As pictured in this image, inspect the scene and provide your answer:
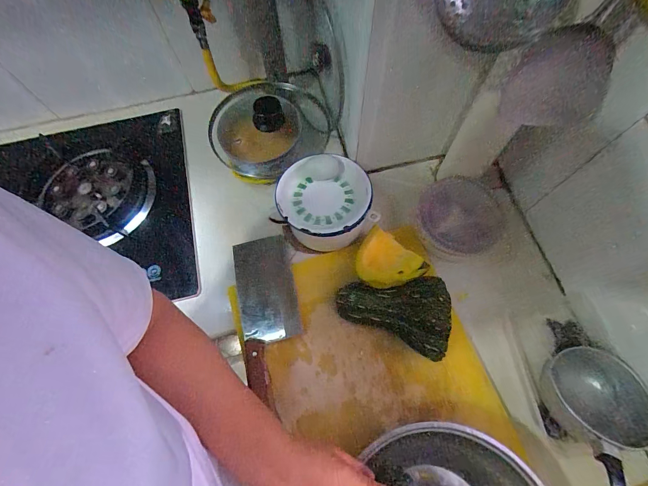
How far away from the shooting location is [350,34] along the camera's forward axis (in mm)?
380

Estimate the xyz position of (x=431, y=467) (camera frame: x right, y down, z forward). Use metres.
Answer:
(0.145, 0.305, 0.433)

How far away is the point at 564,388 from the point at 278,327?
0.430 metres

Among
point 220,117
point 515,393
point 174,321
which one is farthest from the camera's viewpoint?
point 220,117

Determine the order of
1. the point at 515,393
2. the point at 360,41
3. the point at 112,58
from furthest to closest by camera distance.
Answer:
the point at 112,58 → the point at 515,393 → the point at 360,41

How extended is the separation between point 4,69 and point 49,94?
72mm

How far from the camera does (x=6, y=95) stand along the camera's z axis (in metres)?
0.657

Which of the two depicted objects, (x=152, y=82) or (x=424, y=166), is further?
(x=152, y=82)

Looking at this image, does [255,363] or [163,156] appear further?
[163,156]

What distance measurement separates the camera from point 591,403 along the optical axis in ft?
1.448

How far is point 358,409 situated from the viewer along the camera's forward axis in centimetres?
46.2

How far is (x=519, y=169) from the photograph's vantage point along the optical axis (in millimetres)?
542

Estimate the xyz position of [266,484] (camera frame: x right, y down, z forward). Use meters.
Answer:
(-0.052, 0.219, 0.290)

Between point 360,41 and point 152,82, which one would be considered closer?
point 360,41

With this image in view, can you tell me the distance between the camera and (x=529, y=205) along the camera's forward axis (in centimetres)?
55.5

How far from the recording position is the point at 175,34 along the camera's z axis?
593 mm

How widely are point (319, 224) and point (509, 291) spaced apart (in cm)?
32.8

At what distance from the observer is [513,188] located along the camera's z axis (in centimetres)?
56.6

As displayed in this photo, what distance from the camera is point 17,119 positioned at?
2.247 ft

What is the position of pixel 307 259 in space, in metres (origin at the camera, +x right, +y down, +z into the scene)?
(-0.029, 0.029, 0.566)

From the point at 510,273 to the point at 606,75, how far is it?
0.293 m

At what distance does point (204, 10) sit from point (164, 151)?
278 mm

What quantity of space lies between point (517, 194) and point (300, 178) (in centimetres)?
38.3
